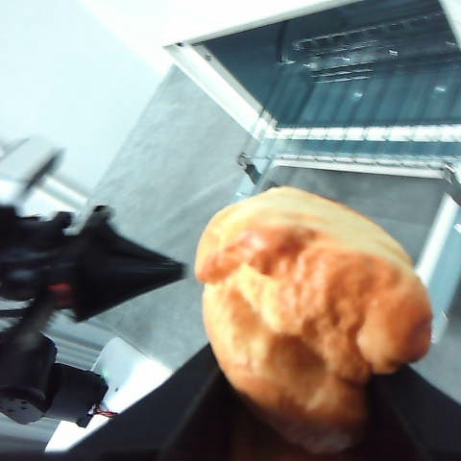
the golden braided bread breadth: 2 in
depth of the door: 13 in
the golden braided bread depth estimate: 3 in
